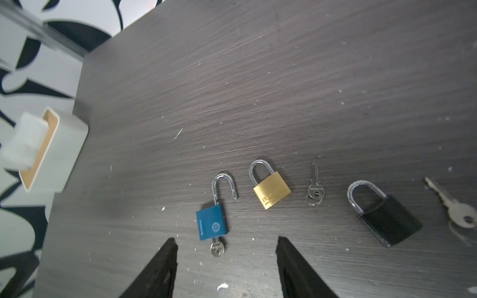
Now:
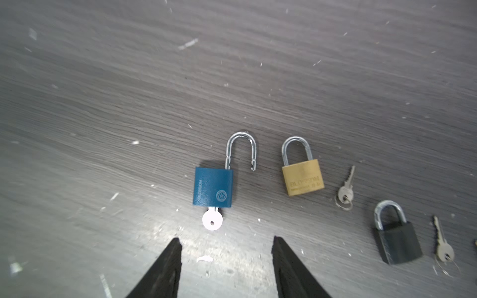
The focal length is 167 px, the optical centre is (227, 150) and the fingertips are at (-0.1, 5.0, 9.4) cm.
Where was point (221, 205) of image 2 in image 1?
[218, 234]
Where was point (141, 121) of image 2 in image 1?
[163, 193]
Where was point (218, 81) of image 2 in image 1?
[199, 147]
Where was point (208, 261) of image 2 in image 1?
[226, 288]
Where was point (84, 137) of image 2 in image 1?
[137, 216]
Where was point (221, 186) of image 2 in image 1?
[215, 220]
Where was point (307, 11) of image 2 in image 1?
[238, 75]
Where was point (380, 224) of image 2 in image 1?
[359, 208]
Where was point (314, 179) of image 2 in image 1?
[281, 188]
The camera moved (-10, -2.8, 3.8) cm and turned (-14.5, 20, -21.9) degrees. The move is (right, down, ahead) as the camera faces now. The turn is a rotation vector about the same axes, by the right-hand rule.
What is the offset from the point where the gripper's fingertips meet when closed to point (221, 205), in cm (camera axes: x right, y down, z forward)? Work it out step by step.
In image 1: (218, 234)
Lens distortion: small
With the camera's turn undone = (218, 234) rotated by (14.5, -20, 21.9) degrees = (136, 172)
Parallax in x = 136 − 221 = -85 px
Pixels from centre = 136 − 227 = -91 px
Depth = (focal length × move right − pixels from centre × move ahead) / parallax = (167 × (-10) − (-91) × 3.8) / (-85) = (-1670 − (-345.8)) / (-85) = -1324.2 / (-85) = 15.6 cm
Right of the camera ≈ -0.6 cm
Down from the camera ≈ 4.7 cm
Offset = (right, down, depth) − fingertips = (-0.6, 4.7, 15.6) − (-0.1, 5.0, 9.4) = (-0.5, -0.3, 6.2) cm
Between the fingers? no
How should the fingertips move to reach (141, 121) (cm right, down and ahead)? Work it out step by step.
In image 1: (163, 193)
Lens distortion: small
With the camera's turn undone = (163, 193) rotated by (14.5, -20, 21.9) degrees = (78, 110)
Parallax in x = 78 − 141 = -63 px
Pixels from centre = 78 − 227 = -149 px
Depth = (focal length × move right − pixels from centre × move ahead) / parallax = (167 × (-10) − (-149) × 3.8) / (-63) = (-1670 − (-566.2)) / (-63) = -1103.8 / (-63) = 17.5 cm
Right of the camera = (x − centre x) × depth / focal length = (141 − 227) × 17.5 / 167 = -9.0 cm
Down from the camera = (y − centre y) × depth / focal length = (121 − 150) × 17.5 / 167 = -3.0 cm
Offset = (right, down, depth) − fingertips = (-9.0, -3.0, 17.5) − (-0.1, 5.0, 9.4) = (-8.9, -8.0, 8.1) cm
Between the fingers? no
